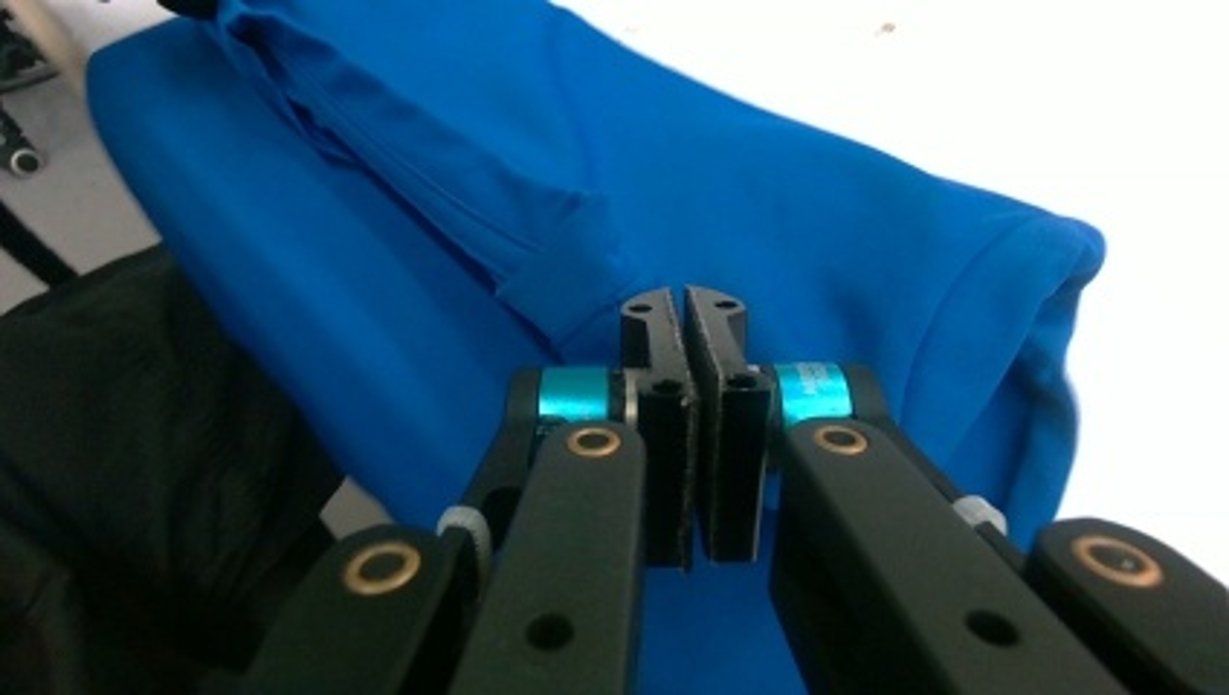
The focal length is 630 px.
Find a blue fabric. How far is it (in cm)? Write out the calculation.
Pixel: (436, 175)
Edge pixels: (177, 252), (1084, 282)
Size in pixels = √((1084 - 177)² + (282 - 252)²) = 907 px
True size ≈ 25.3 cm
Depth = focal length · true size / size in pixels = 630 · 25.3 / 907 = 17.6 cm
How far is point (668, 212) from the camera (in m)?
0.179
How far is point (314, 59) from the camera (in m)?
0.179
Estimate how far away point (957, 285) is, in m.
0.149
